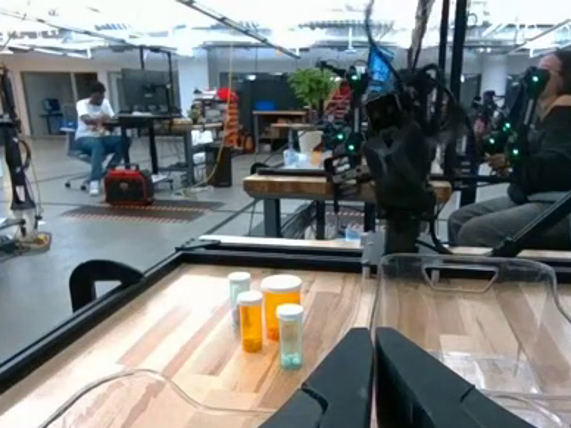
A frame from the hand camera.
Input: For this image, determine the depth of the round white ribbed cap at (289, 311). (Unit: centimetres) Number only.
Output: 46.9
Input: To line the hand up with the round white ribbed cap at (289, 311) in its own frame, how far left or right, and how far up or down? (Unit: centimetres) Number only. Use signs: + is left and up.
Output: 5.7, -14.4
